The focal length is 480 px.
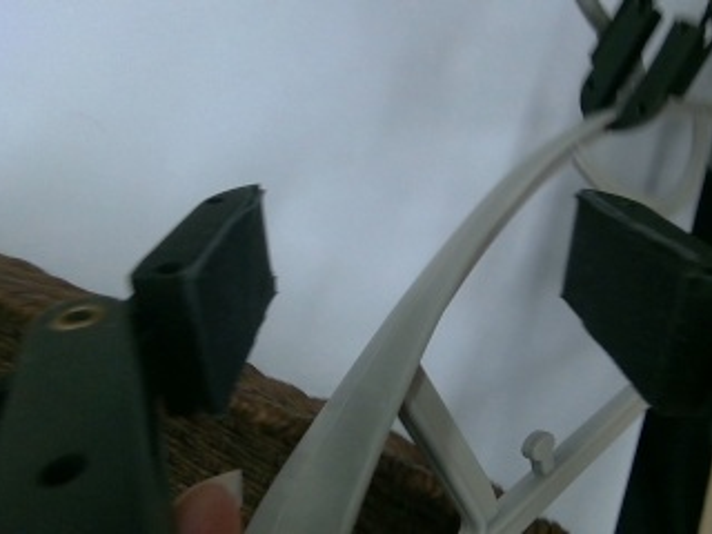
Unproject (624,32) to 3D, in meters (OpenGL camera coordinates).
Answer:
(0.092, 0.081, -0.158)

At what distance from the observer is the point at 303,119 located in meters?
0.311

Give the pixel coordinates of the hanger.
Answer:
[366,390]

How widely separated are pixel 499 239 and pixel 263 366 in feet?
0.520

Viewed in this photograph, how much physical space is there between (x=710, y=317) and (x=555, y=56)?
316 millimetres

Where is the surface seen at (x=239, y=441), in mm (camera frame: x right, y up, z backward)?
(-57, -87, -244)

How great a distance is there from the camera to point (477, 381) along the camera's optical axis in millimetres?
271

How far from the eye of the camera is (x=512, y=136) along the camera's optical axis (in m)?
0.313

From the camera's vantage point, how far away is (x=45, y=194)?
29.3 cm

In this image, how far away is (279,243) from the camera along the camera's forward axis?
28.9cm

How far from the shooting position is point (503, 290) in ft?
0.936

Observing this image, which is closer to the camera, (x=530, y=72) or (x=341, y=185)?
(x=341, y=185)

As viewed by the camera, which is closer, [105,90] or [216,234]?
[216,234]

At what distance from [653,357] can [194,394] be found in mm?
79

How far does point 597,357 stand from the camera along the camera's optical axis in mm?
276

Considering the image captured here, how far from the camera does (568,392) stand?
270mm

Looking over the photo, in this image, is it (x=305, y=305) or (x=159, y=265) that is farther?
(x=305, y=305)

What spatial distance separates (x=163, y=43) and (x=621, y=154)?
311 mm
